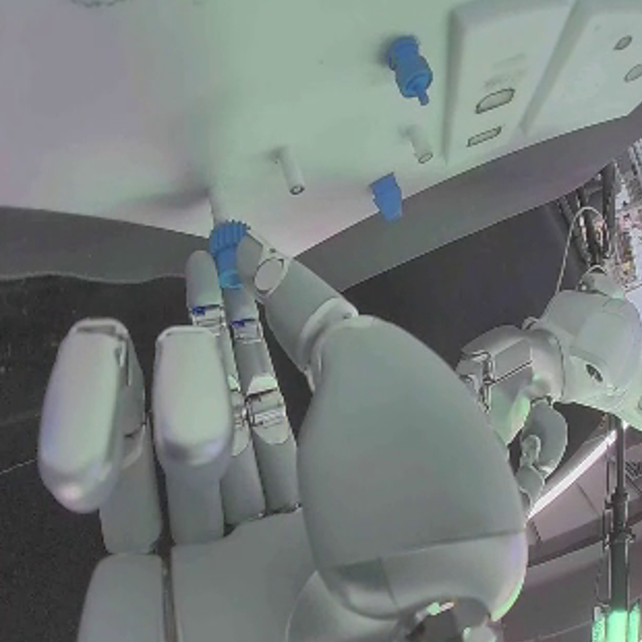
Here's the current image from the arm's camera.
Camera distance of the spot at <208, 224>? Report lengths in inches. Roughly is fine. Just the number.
7
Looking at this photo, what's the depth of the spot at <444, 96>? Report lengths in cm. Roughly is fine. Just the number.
12
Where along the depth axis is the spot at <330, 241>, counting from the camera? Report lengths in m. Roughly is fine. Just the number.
0.30
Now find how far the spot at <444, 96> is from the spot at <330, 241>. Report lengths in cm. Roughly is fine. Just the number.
19
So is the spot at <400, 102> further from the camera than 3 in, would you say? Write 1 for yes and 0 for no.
1
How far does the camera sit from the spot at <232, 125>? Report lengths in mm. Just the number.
102
